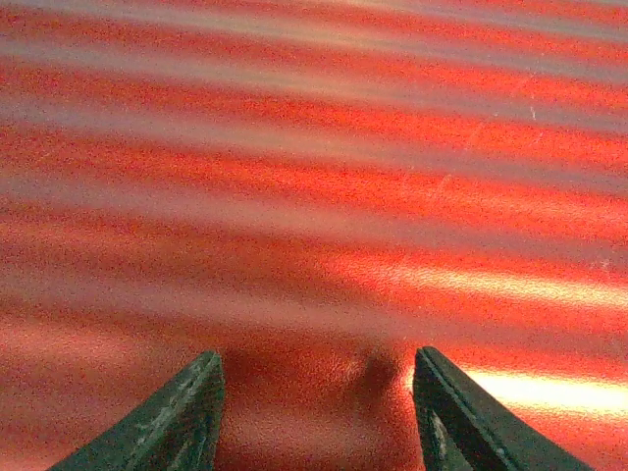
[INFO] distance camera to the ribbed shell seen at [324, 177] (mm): 134
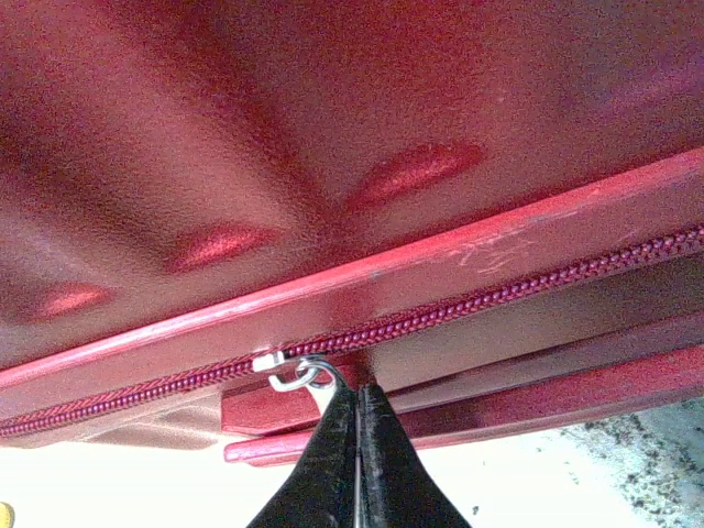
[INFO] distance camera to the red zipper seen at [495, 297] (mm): 82
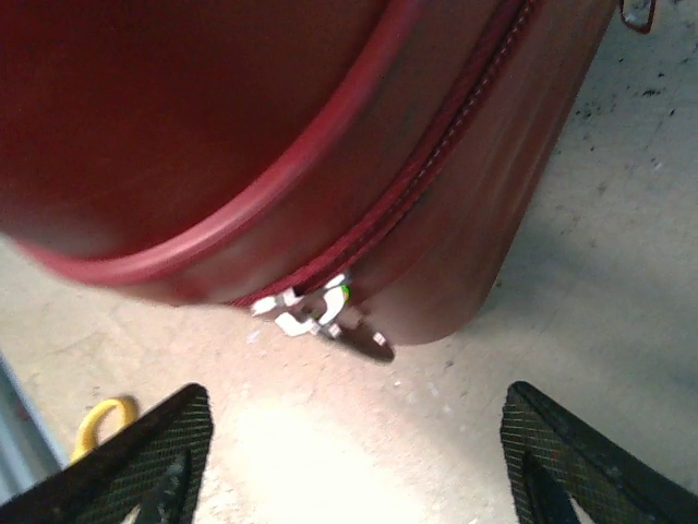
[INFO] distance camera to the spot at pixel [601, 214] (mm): 169
